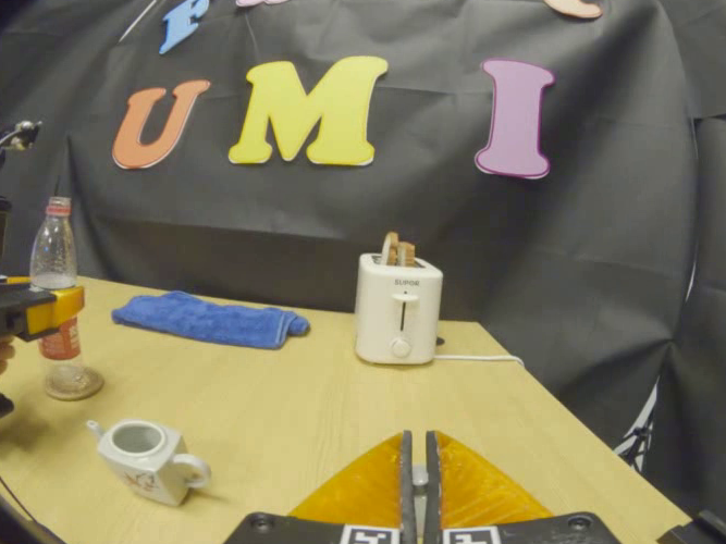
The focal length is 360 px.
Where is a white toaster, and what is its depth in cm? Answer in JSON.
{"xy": [400, 319], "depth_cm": 52.0}
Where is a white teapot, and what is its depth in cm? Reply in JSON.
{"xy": [142, 456], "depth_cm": 15.8}
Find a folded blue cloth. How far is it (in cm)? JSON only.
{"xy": [208, 319], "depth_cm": 56.4}
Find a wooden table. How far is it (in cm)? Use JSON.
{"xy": [291, 412], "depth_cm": 36.1}
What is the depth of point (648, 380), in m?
0.68
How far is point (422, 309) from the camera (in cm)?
52.3
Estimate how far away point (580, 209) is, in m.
0.65
